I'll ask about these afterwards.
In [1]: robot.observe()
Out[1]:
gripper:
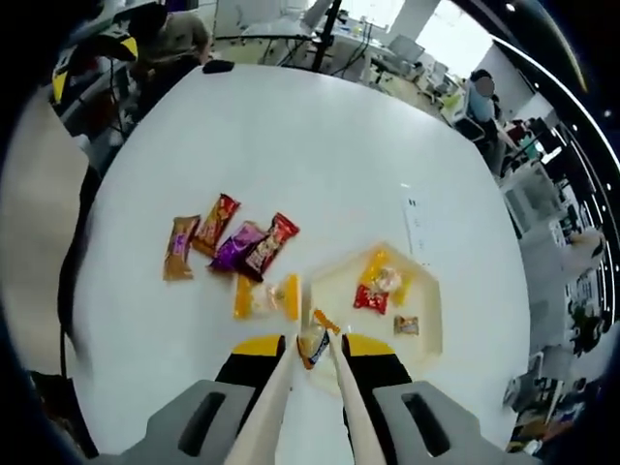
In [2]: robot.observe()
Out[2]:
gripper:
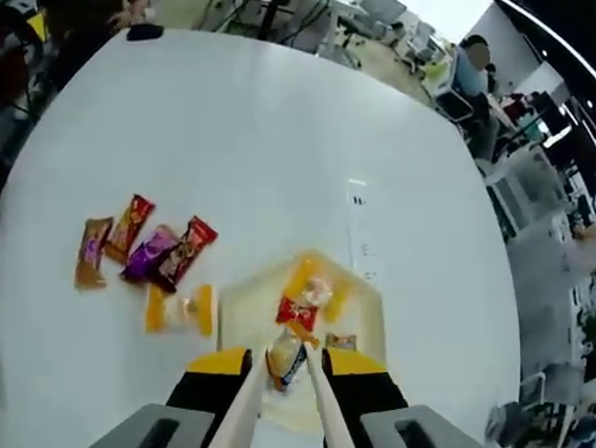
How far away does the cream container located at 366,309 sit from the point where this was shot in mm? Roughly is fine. 301 millimetres
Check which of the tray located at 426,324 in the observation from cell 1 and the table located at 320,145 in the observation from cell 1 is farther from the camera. The table
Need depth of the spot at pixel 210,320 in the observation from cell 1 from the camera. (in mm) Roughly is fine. 202 millimetres
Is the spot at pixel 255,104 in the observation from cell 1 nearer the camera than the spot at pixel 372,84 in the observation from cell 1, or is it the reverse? The spot at pixel 255,104 in the observation from cell 1
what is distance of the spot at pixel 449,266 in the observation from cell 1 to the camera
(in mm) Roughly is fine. 322 millimetres
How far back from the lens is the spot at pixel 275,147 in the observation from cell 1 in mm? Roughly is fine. 322 millimetres
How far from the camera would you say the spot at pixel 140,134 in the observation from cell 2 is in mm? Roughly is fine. 306 millimetres
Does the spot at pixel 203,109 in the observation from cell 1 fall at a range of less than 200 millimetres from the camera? No
